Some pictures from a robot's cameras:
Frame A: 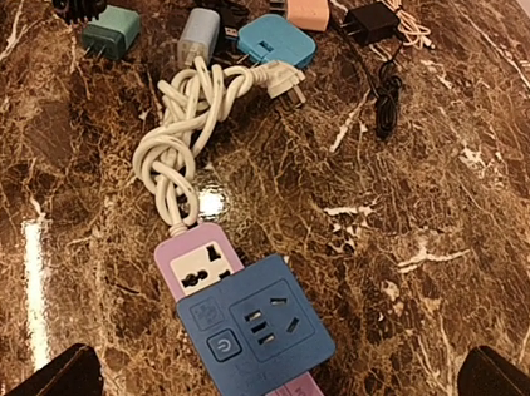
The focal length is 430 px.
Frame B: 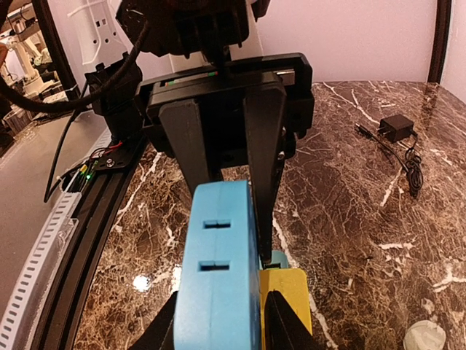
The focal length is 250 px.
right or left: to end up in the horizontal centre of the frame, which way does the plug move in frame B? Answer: left
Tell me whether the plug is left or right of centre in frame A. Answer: left
